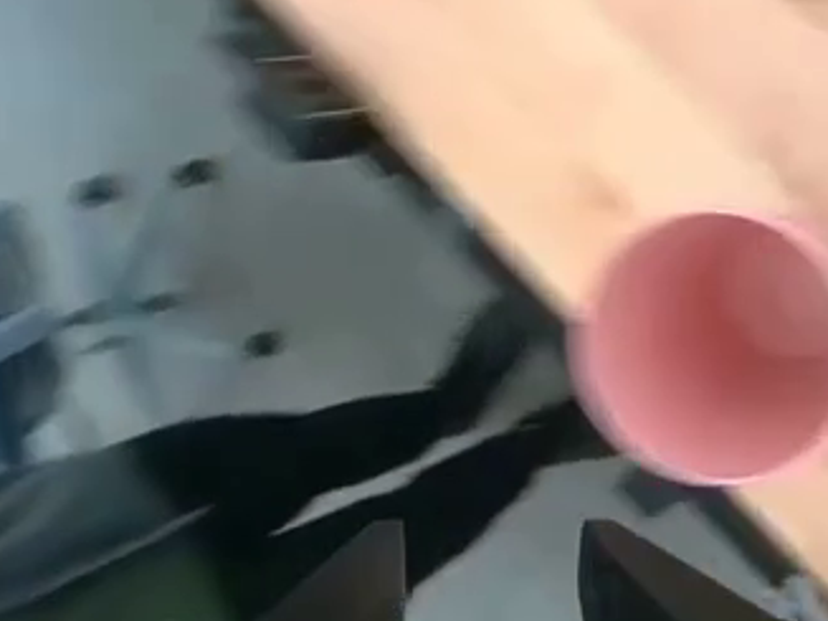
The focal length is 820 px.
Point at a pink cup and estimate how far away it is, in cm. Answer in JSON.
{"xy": [715, 351], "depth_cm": 30.2}
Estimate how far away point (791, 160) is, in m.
0.294
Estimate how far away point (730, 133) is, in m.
0.304
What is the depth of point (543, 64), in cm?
34.2
